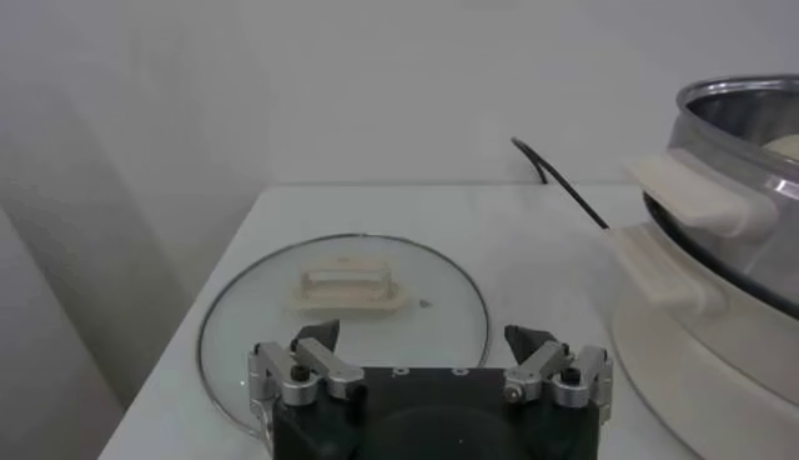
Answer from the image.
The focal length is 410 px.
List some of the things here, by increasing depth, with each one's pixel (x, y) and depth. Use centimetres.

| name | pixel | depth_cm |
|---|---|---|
| white electric steamer pot | [705, 318] | 25.6 |
| glass pot lid | [397, 301] | 38.0 |

